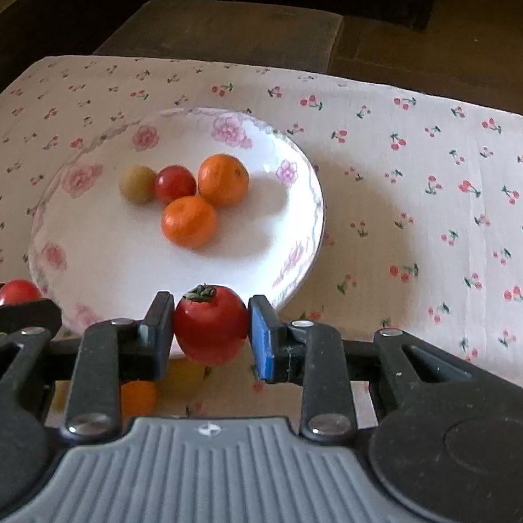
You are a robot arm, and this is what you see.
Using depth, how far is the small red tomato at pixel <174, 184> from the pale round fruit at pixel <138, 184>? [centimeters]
About 2.9 centimeters

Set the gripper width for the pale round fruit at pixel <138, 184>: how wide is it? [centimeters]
About 2.5 centimeters

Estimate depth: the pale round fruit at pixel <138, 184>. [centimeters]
About 27.6 centimeters

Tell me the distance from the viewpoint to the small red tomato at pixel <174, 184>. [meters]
About 0.265 meters

